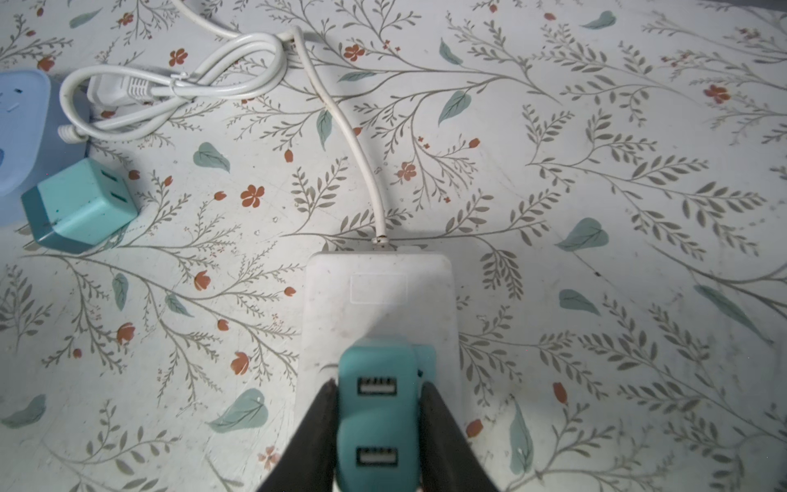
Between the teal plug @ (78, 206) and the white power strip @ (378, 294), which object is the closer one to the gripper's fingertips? the white power strip
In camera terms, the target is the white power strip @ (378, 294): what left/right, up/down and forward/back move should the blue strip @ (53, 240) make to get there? right 0.195 m, down 0.026 m and back 0.027 m
